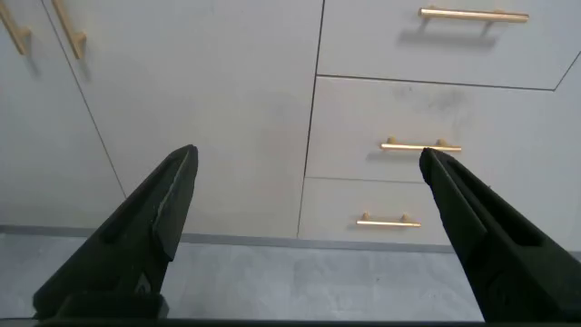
Which is farther away in this picture, the spot at pixel 259,113 or the spot at pixel 205,299? Answer in JSON.
Answer:
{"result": "spot at pixel 205,299"}
Camera-to-drawer fronts at 436,127 range in cm? Answer in JSON.
Answer:
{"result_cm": 59.7}
What is the distance between the camera and the spot at pixel 246,303 in cm? Answer in JSON.
Answer:
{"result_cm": 70.0}
